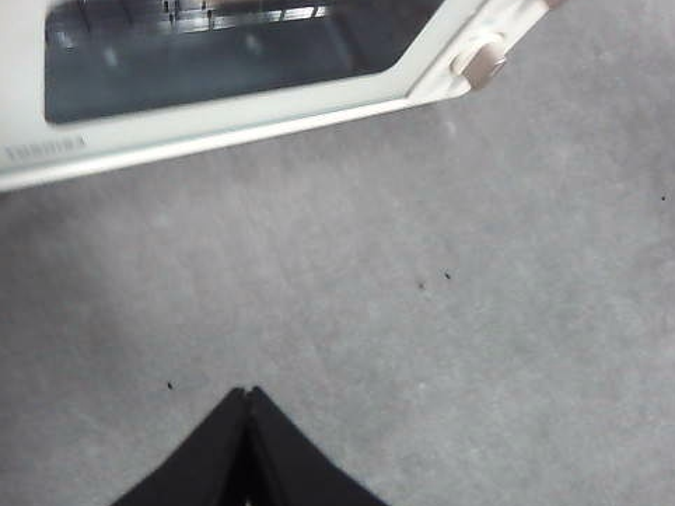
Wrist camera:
Seen from the wrist camera, the Toshiba toaster oven near (395, 20) is offset from the fingertips by 8.6 centimeters right.
For the fingertips to be even with the Toshiba toaster oven near (395, 20), the arm must advance 29.6 centimeters.
The vertical component of the Toshiba toaster oven near (395, 20)'s offset from the gripper axis, in the wrist image, is 8.2 centimeters up.
